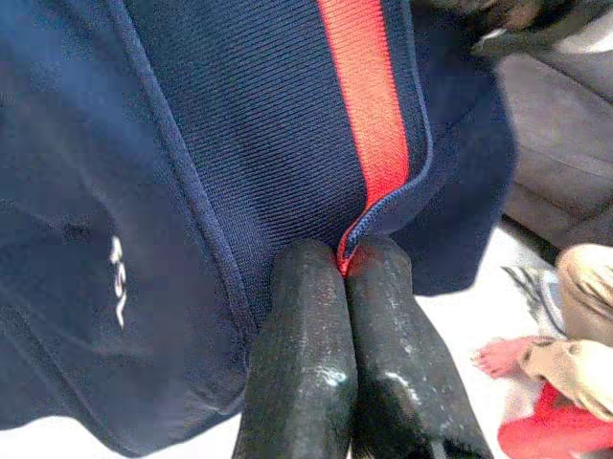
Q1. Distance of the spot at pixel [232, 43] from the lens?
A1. about 8.8 centimeters

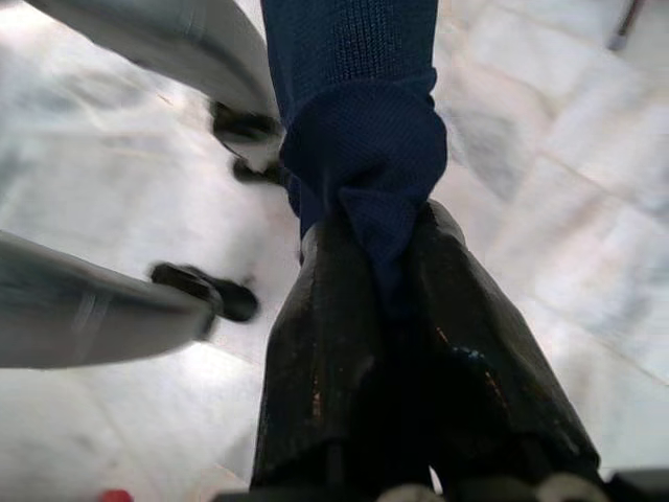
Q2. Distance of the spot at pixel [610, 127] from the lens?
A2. about 87.6 centimeters

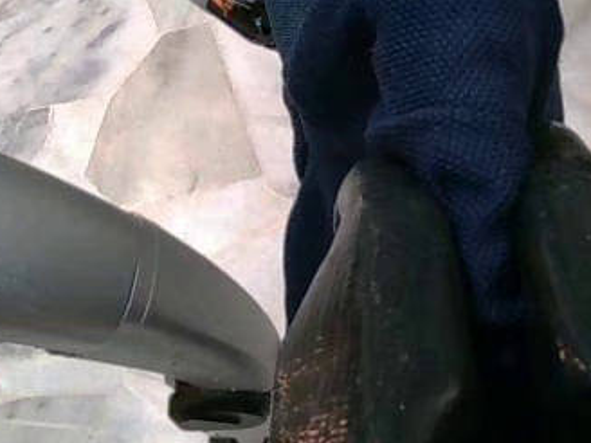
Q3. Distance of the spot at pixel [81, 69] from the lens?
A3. about 121.1 centimeters

